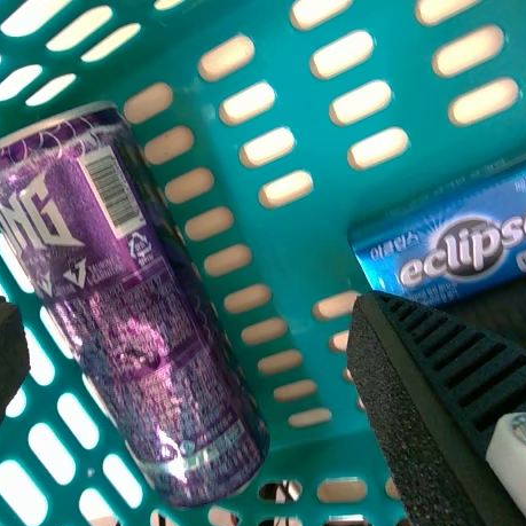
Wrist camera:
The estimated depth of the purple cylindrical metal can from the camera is 147 millimetres.
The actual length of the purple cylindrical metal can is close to 148 millimetres.
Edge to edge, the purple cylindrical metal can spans 52 millimetres.
